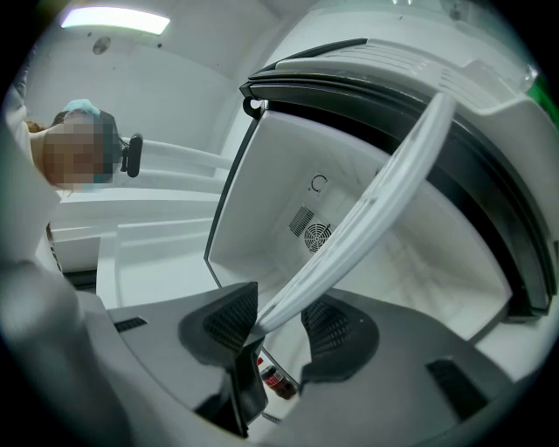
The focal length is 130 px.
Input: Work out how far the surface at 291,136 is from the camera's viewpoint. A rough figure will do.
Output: approx. 21 cm
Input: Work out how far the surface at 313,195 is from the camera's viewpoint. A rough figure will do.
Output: approx. 36 cm
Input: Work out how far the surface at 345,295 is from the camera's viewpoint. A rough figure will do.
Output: approx. 7 cm
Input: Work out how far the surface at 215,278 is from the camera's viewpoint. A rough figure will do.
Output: approx. 31 cm
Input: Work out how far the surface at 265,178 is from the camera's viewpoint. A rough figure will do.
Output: approx. 28 cm
